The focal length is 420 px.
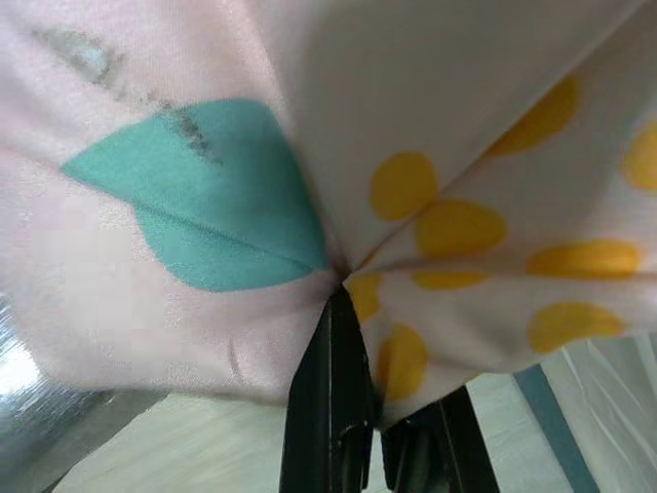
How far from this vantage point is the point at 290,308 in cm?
9.5

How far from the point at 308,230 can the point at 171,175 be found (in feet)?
0.101

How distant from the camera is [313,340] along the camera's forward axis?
0.076 meters

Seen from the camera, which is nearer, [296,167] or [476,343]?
[476,343]

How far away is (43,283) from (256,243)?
1.84 inches

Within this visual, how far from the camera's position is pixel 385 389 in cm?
6.9

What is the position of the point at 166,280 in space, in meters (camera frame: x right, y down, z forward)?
(-0.037, 0.009, 0.093)

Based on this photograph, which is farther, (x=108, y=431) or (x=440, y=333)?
(x=108, y=431)

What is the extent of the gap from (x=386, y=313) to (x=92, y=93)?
0.230 ft

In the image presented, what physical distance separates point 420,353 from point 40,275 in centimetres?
8.1

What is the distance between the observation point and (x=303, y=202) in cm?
9.2

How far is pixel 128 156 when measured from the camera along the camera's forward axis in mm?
83

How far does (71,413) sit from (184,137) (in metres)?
0.076

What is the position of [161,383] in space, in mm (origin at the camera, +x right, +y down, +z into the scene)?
(-39, 33, 96)

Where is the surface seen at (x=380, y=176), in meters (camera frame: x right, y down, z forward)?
(0.010, -0.012, 0.080)

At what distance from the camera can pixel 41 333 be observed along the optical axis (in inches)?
3.70

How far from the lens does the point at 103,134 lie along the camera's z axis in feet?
0.268

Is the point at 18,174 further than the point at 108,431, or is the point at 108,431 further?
the point at 108,431

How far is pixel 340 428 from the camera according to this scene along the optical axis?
6.3cm

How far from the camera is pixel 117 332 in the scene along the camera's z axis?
3.69 inches
